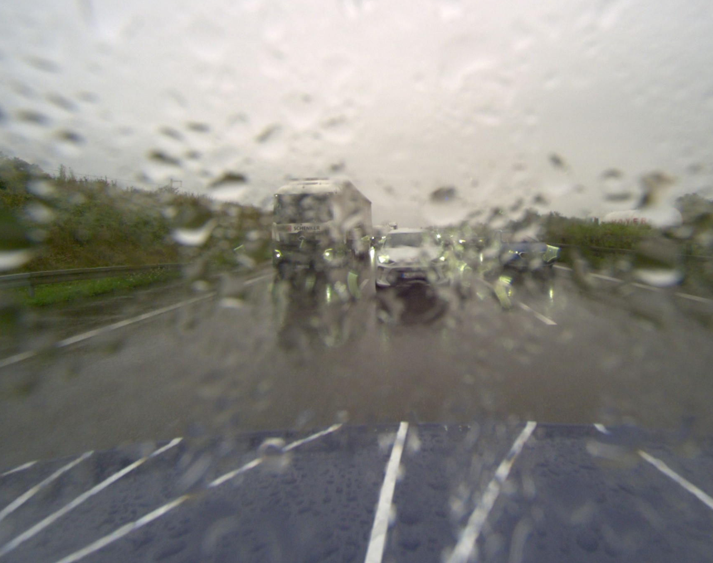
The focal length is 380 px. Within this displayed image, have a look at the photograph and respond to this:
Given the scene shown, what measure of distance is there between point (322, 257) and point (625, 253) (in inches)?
411

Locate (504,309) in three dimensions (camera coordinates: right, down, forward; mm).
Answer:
(3060, 560, 7503)

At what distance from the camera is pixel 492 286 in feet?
34.3

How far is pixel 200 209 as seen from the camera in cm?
3305

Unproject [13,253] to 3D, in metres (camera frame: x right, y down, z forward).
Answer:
(-11.12, -1.08, 14.08)

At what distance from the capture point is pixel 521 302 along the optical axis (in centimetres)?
814

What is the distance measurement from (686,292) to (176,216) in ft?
91.5

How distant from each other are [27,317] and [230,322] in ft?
18.1

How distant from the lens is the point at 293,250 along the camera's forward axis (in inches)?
577

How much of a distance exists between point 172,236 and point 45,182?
6.00 metres

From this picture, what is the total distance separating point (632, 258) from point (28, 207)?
75.1 feet

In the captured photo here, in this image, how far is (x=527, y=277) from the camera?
40.9 ft

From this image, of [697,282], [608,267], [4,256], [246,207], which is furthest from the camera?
[246,207]

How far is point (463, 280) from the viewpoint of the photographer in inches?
466

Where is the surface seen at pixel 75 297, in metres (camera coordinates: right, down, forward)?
(-7.37, 0.32, 11.35)

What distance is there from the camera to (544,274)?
41.0ft

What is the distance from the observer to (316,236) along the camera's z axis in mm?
14435

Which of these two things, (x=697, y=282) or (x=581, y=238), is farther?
(x=581, y=238)

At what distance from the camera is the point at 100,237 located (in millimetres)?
17929

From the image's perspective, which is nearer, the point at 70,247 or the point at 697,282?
the point at 697,282

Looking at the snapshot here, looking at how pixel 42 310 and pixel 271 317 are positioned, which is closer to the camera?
pixel 271 317

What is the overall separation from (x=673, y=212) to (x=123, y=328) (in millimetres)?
33516

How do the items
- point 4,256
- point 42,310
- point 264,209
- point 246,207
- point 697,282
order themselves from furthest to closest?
1. point 264,209
2. point 246,207
3. point 4,256
4. point 42,310
5. point 697,282
